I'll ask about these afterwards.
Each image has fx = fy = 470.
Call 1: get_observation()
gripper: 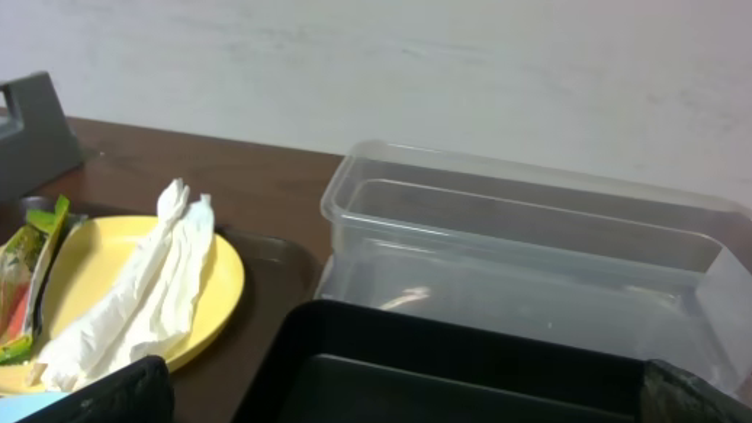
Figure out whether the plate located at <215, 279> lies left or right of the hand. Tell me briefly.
My answer: left.
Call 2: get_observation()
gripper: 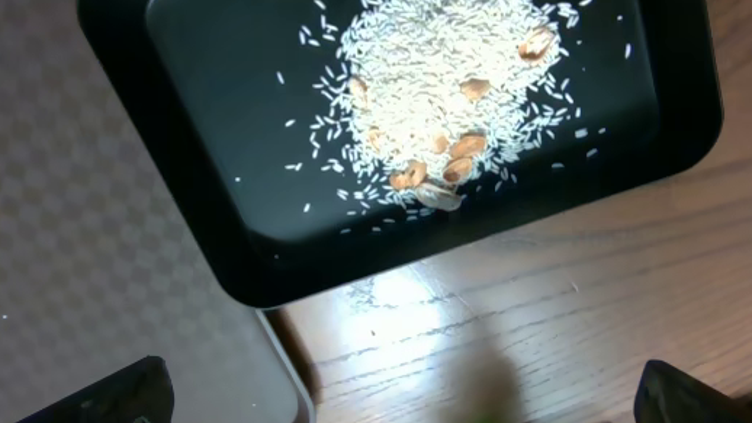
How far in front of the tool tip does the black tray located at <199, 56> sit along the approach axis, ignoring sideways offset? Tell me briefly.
7.9 in ahead.
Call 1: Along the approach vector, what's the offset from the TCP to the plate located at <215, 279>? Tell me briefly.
The plate located at <215, 279>: 9.1 in.
